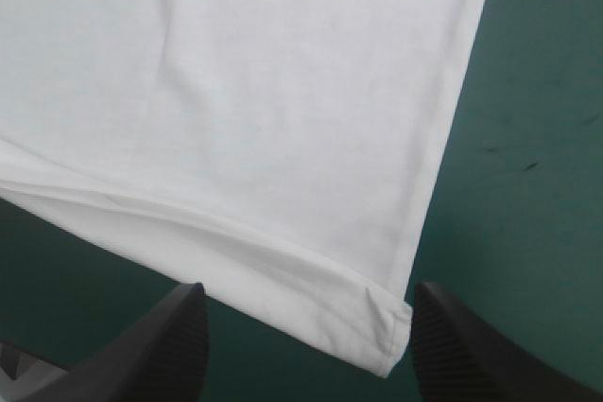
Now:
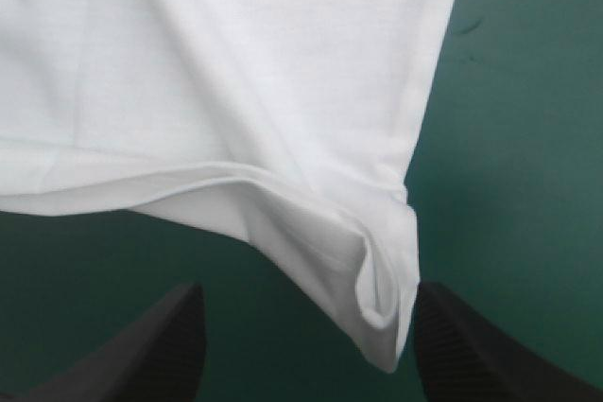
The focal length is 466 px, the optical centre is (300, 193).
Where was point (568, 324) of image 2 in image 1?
out of view
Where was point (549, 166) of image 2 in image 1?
out of view
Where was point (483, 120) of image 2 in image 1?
out of view
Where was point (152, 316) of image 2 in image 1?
on the gripper
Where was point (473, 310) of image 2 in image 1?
on the gripper
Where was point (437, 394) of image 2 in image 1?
on the gripper
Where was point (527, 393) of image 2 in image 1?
on the gripper
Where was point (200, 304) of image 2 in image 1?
on the gripper
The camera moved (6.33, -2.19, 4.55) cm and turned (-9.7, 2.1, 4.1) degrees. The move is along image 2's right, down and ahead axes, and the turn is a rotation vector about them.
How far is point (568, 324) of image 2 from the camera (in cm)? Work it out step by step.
Match in image 1: out of view, so can't triangulate
Depth ≈ 17.8 cm
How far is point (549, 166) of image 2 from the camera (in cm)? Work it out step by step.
Match in image 1: out of view, so can't triangulate
Depth ≈ 16.8 cm
